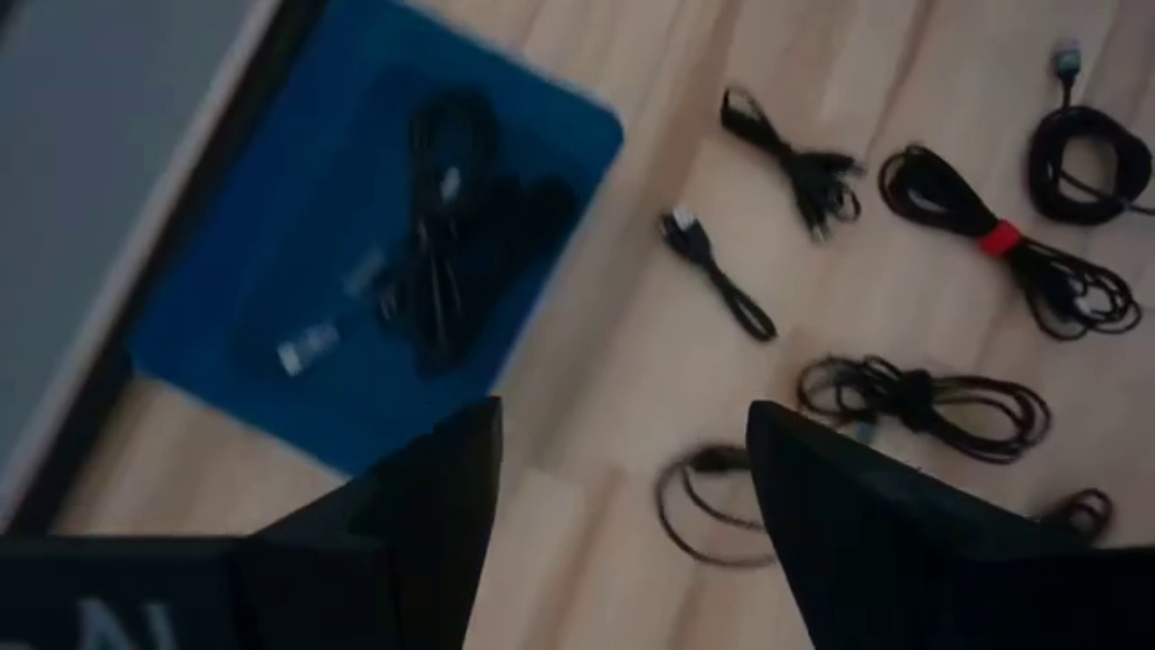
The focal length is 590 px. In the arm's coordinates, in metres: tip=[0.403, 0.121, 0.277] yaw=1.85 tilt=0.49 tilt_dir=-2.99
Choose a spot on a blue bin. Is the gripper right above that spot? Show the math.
Blue bin: pixel (311, 201)
Spot straight below the gripper: (569, 418)
Error right in the picture ≈ -0.174 m
Error up in the picture ≈ 0.143 m
Picture right, in the arm's axes = (cos(yaw), sin(yaw)) = (cos(1.85), sin(1.85)) = (-0.276, 0.961)
Picture up, in the arm's axes = (-sin(yaw), cos(yaw)) = (-0.961, -0.276)
Move = error right × picture right + error up × picture up = -0.174 × (-0.276, 0.961) + 0.143 × (-0.961, -0.276) = (-0.089, -0.207) m
Goal = tip + move = (0.403, 0.121) + (-0.089, -0.207) = (0.314, -0.086) m
Length of the move = √((-0.089)² + (-0.207)²) = 0.225 m
Lined up (within 0.02 m)? 0.225 ≥ 0.02, so no
